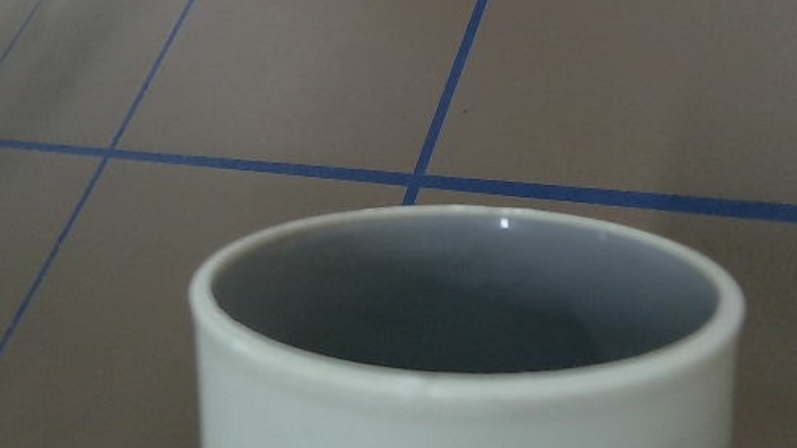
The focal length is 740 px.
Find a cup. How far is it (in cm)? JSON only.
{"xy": [464, 380], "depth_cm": 8.7}
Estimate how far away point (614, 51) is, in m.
0.495
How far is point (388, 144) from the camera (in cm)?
56.3
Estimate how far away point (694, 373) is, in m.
0.107
